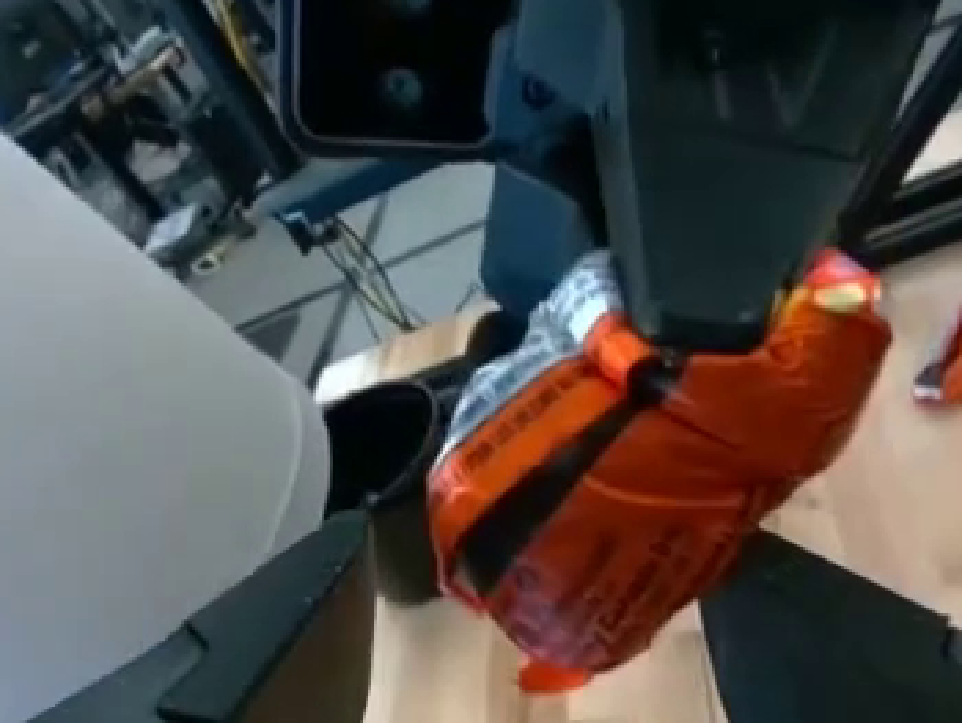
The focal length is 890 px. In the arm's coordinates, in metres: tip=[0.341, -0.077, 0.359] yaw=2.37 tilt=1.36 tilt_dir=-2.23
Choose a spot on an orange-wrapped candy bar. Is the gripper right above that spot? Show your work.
Orange-wrapped candy bar: at (672, 471)
Where the gripper would land: (541, 551)
Offset right in the picture ~ 0.019 m
Offset up in the picture ~ -0.009 m, ignoring height (the point only appears above the landing spot because of the viewpoint)
Picture right, in the arm's axes = (cos(yaw), sin(yaw)) = (cos(2.37), sin(2.37)) = (-0.717, 0.697)
Picture up, in the arm's axes = (-sin(yaw), cos(yaw)) = (-0.697, -0.717)
Move = offset right * picture right + offset up * picture up = 0.019 * (-0.717, 0.697) + (-0.009) * (-0.697, -0.717) = (-0.007, 0.020) m
New position = tip + move = (0.341, -0.077) + (-0.007, 0.020) = (0.334, -0.057) m
Length of the move = sqrt((-0.007)**2 + 0.020**2) = 0.021 m
Lined up (within 0.02 m)? 0.021 >= 0.02, so no
